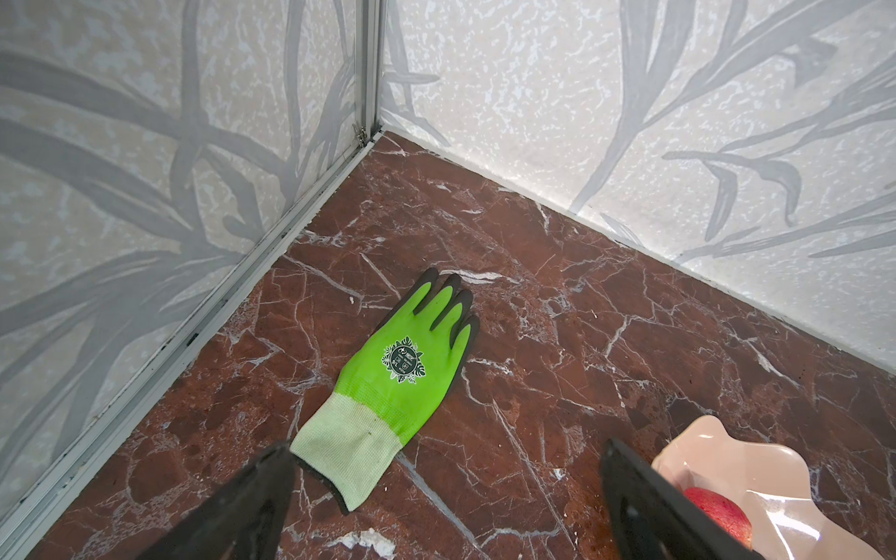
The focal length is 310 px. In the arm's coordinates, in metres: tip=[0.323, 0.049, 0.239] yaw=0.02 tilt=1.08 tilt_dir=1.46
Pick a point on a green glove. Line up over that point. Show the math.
Green glove: at (396, 378)
Spot straight below the gripper: (380, 492)
Offset right in the picture ~ 0.005 m
Offset up in the picture ~ 0.091 m
Picture right, in the arm's axes = (cos(yaw), sin(yaw)) = (cos(0.02), sin(0.02)) = (1.000, 0.020)
Picture up, in the arm's axes = (-sin(yaw), cos(yaw)) = (-0.020, 1.000)
Move = offset right * picture right + offset up * picture up = 0.005 * (1.000, 0.020) + 0.091 * (-0.020, 1.000) = (0.003, 0.091) m
New position = tip + move = (0.323, 0.049) + (0.003, 0.091) = (0.326, 0.140) m
Length of the move = sqrt(0.003**2 + 0.091**2) = 0.091 m
Already lined up (within 0.02 m)? 0.091 >= 0.02, so no
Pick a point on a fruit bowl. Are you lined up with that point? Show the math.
Fruit bowl: at (757, 473)
Spot straight below the gripper: (380, 492)
Offset right in the picture ~ 0.386 m
Offset up in the picture ~ 0.013 m
Picture right, in the arm's axes = (cos(yaw), sin(yaw)) = (cos(0.02), sin(0.02)) = (1.000, 0.020)
Picture up, in the arm's axes = (-sin(yaw), cos(yaw)) = (-0.020, 1.000)
Move = offset right * picture right + offset up * picture up = 0.386 * (1.000, 0.020) + 0.013 * (-0.020, 1.000) = (0.386, 0.021) m
New position = tip + move = (0.323, 0.049) + (0.386, 0.021) = (0.709, 0.070) m
Length of the move = sqrt(0.386**2 + 0.021**2) = 0.387 m
Lined up (within 0.02 m)? 0.387 >= 0.02, so no
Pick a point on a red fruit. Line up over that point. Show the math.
Red fruit: at (717, 506)
Spot straight below the gripper: (380, 492)
Offset right in the picture ~ 0.302 m
Offset up in the picture ~ -0.013 m
Picture right, in the arm's axes = (cos(yaw), sin(yaw)) = (cos(0.02), sin(0.02)) = (1.000, 0.020)
Picture up, in the arm's axes = (-sin(yaw), cos(yaw)) = (-0.020, 1.000)
Move = offset right * picture right + offset up * picture up = 0.302 * (1.000, 0.020) + (-0.013) * (-0.020, 1.000) = (0.302, -0.007) m
New position = tip + move = (0.323, 0.049) + (0.302, -0.007) = (0.625, 0.042) m
Length of the move = sqrt(0.302**2 + (-0.007)**2) = 0.302 m
Already lined up (within 0.02 m)? 0.302 >= 0.02, so no
